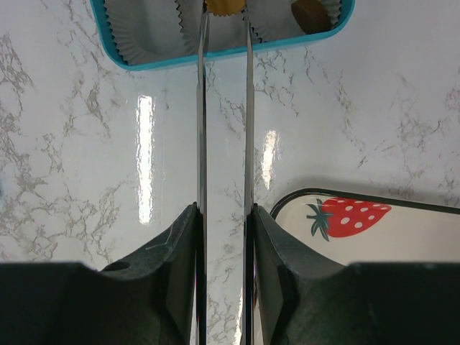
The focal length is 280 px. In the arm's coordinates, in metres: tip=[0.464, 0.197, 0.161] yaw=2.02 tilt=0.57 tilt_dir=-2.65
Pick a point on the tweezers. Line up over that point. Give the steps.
Tweezers: pixel (200, 266)
Spot straight below the gripper: (229, 151)
Offset right in the picture ≈ -0.011 m
Offset up in the picture ≈ -0.017 m
Picture right, in the arm's axes = (cos(yaw), sin(yaw)) = (cos(2.02), sin(2.02)) = (-0.434, 0.901)
Picture up, in the arm's axes = (-sin(yaw), cos(yaw)) = (-0.901, -0.434)
Move = offset right × picture right + offset up × picture up = -0.011 × (-0.434, 0.901) + (-0.017) × (-0.901, -0.434) = (0.020, -0.003) m
Goal = tip + move = (0.464, 0.197) + (0.020, -0.003) = (0.484, 0.194) m
Distance to move = √(0.020² + (-0.003)²) = 0.02022 m
Already lined up (within 0.02 m)? 0.02022 ≥ 0.02, so no
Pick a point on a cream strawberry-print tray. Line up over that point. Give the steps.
Cream strawberry-print tray: pixel (350, 228)
Spot straight below the gripper: (229, 151)
Offset right in the picture ≈ 0.134 m
Offset up in the picture ≈ -0.086 m
Picture right, in the arm's axes = (cos(yaw), sin(yaw)) = (cos(2.02), sin(2.02)) = (-0.434, 0.901)
Picture up, in the arm's axes = (-sin(yaw), cos(yaw)) = (-0.901, -0.434)
Move = offset right × picture right + offset up × picture up = 0.134 × (-0.434, 0.901) + (-0.086) × (-0.901, -0.434) = (0.019, 0.158) m
Goal = tip + move = (0.464, 0.197) + (0.019, 0.158) = (0.483, 0.355) m
Distance to move = √(0.019² + 0.158²) = 0.159 m
Already lined up (within 0.02 m)? 0.159 ≥ 0.02, so no
